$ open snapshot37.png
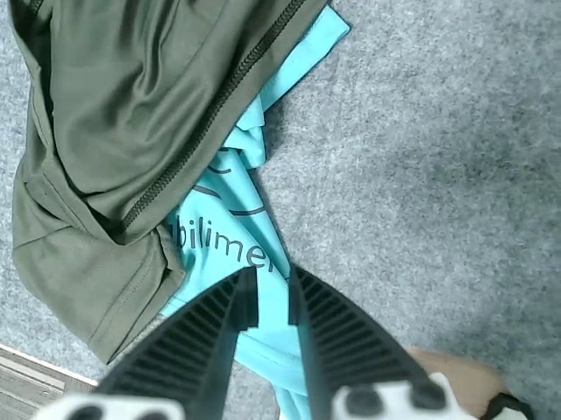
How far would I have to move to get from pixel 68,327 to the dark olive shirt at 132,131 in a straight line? 14.5 centimetres
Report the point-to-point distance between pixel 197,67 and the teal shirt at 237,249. 10.0 centimetres
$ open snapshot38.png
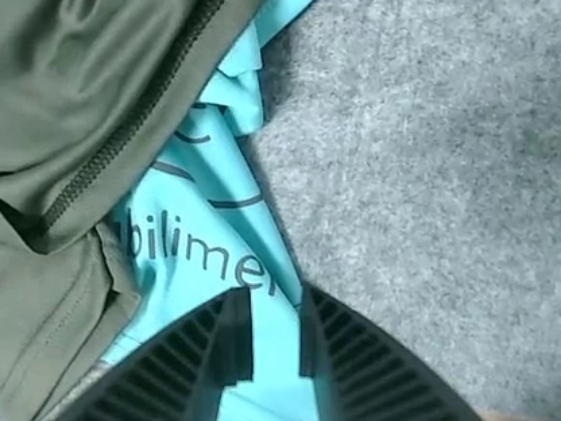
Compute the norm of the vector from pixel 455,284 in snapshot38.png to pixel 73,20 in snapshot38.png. 16.9 centimetres
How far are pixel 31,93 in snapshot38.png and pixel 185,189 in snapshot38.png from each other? 6.4 centimetres
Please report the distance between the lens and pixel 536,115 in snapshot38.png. 22.0 centimetres
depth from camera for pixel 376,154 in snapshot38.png 23.4 centimetres
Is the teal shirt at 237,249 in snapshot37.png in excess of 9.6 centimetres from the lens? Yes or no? yes
